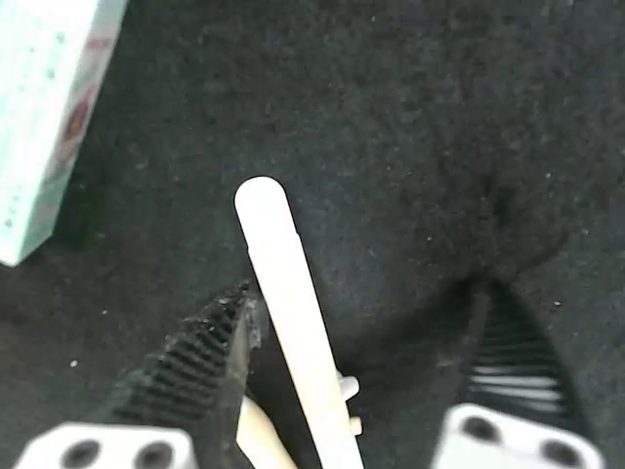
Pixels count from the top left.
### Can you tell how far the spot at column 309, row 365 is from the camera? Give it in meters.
~0.114 meters

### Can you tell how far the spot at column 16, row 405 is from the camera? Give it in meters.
~0.131 meters

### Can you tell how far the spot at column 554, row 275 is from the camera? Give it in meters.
~0.122 meters

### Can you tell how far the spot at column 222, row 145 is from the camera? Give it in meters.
~0.103 meters

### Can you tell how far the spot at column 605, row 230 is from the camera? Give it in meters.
~0.118 meters

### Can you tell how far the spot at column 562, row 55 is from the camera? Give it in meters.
~0.099 meters

